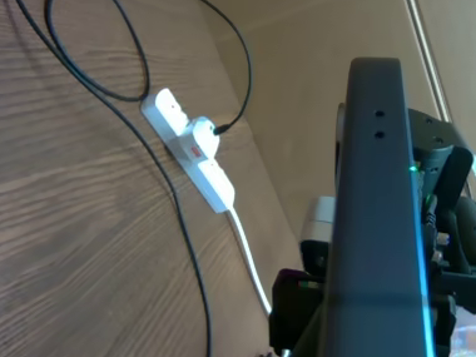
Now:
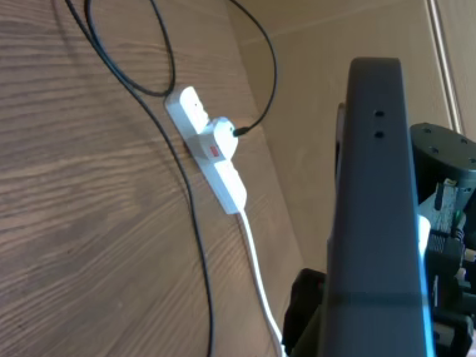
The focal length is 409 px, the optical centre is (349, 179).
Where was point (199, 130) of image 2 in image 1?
[179, 132]
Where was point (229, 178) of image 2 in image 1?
[215, 177]
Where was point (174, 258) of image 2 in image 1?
[164, 262]
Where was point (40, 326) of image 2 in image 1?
[27, 341]
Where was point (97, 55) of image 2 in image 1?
[61, 65]
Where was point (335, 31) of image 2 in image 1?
[311, 20]
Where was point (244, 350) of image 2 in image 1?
[245, 345]
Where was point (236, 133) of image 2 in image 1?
[216, 131]
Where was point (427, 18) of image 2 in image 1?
out of view
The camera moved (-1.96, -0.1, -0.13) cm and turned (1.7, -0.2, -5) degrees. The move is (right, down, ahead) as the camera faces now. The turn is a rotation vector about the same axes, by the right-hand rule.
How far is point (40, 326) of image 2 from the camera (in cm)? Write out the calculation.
In image 1: (27, 341)
Lens distortion: too large to triangulate
Depth ≈ 29.6 cm
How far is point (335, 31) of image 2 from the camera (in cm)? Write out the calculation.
In image 1: (311, 20)
Lens distortion: small
Corrected for the turn = (311, 20) rotated by (-1.7, 0.2, 5) degrees = (326, 31)
Shift in x = 326 - 335 = -9 px, too small to triangulate
Depth ≈ 90.3 cm
